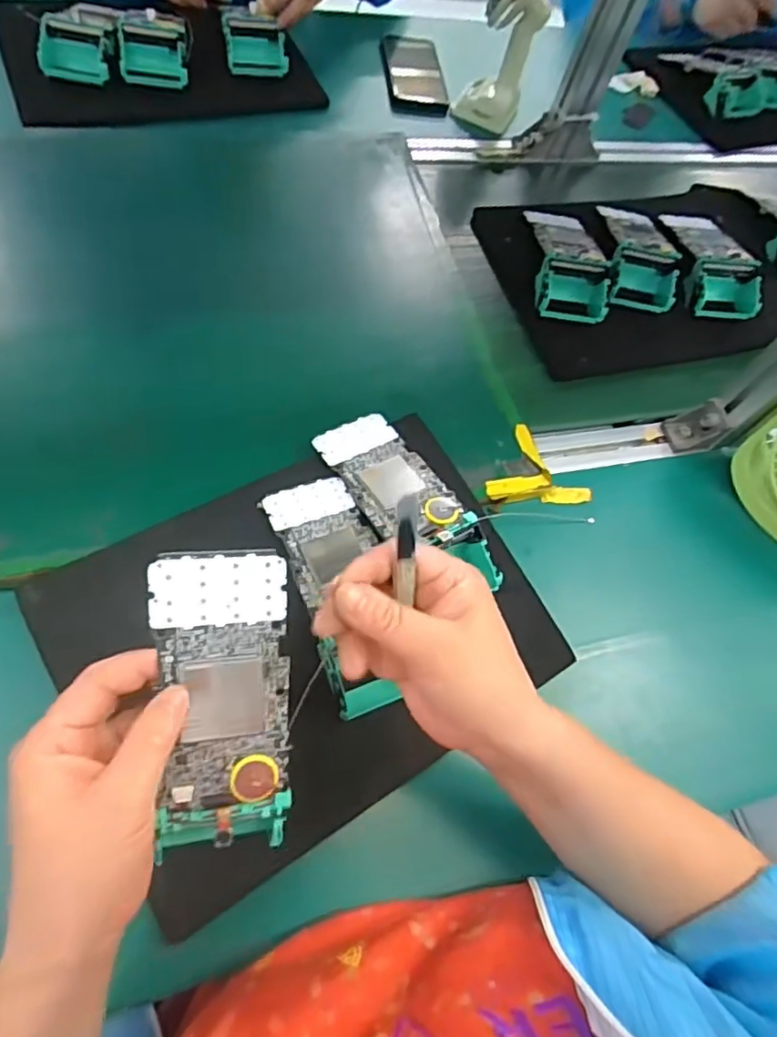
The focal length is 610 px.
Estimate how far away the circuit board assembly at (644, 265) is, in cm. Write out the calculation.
Endpoints: (633, 211), (634, 310)
True size ≈ 11.0 cm
Apparent size = √((634 − 633)² + (310 − 211)²) = 99 px
Depth = focal length × true size ÷ apparent size = 610 × 11.0 ÷ 99 = 67.8 cm
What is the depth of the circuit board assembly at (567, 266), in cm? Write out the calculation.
Endpoints: (564, 215), (576, 323)
True size ≈ 11.8 cm
Apparent size = √((576 − 564)² + (323 − 215)²) = 109 px
Depth = focal length × true size ÷ apparent size = 610 × 11.8 ÷ 109 = 66.0 cm
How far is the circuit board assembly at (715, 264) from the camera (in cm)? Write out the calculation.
Endpoints: (702, 216), (735, 320)
True size ≈ 12.4 cm
Apparent size = √((735 − 702)² + (320 − 216)²) = 109 px
Depth = focal length × true size ÷ apparent size = 610 × 12.4 ÷ 109 = 69.4 cm
